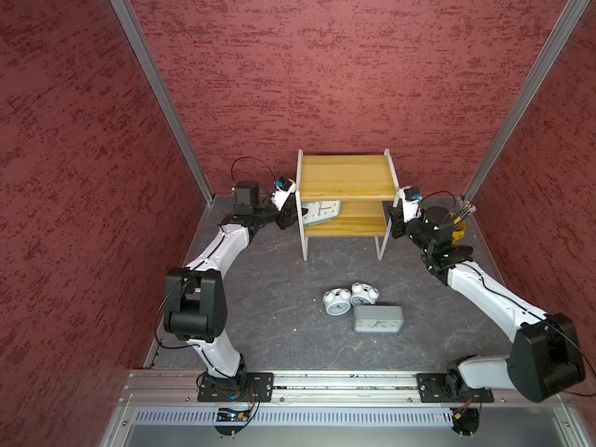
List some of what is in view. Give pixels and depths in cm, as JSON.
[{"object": "perforated grey cable tray", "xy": [439, 415], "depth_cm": 72.0}]
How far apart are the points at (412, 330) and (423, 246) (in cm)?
34.7
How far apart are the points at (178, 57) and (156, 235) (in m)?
0.563
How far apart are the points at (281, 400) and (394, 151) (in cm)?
93.3
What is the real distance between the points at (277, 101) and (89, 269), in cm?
71.4
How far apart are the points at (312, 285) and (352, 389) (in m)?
0.340
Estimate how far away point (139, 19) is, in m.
0.751
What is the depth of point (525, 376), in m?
0.440
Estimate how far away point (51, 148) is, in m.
0.549
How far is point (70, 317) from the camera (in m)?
0.593
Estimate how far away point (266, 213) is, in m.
0.765
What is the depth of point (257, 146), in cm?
106.3
